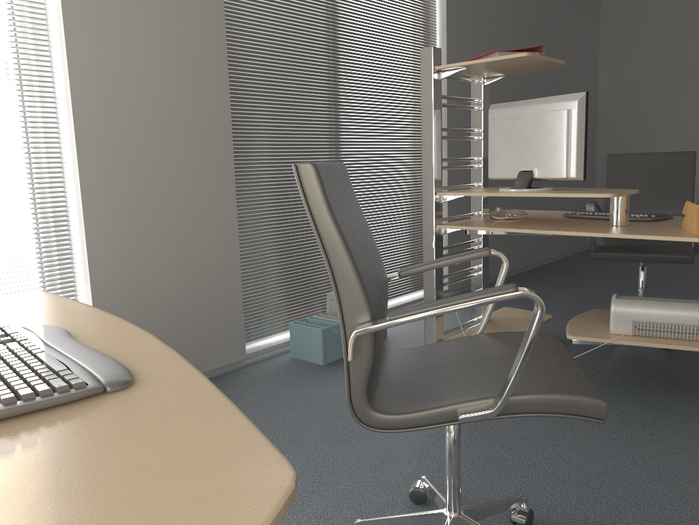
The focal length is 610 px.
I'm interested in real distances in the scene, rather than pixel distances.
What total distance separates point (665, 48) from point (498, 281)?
576 cm

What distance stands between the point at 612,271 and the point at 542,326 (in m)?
2.08

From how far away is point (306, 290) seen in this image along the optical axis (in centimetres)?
364

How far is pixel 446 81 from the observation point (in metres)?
4.46

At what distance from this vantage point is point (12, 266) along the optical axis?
93.9 inches

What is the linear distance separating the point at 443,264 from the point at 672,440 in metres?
1.22

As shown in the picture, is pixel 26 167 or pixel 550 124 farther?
pixel 550 124

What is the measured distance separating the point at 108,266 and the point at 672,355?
2813 millimetres

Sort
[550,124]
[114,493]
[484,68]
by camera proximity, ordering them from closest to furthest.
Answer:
[114,493]
[550,124]
[484,68]

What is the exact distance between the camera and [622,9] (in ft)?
21.1

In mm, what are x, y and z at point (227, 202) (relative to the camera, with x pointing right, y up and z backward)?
(-617, 306, -3065)

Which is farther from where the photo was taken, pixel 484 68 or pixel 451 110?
pixel 451 110

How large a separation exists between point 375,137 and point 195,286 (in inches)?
66.2

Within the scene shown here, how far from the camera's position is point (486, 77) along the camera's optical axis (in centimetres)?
316

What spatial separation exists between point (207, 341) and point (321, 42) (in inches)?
72.9

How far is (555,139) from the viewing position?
8.71 ft

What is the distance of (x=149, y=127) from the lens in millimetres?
2708

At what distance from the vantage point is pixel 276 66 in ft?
10.9

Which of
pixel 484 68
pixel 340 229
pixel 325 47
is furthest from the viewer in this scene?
pixel 325 47

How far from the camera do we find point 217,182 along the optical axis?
3.01 metres

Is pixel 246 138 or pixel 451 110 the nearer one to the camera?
pixel 246 138

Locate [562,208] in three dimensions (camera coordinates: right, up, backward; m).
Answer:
(2.19, 0.55, -6.24)

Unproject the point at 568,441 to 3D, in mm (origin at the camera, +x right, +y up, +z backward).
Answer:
(811, -661, -2243)
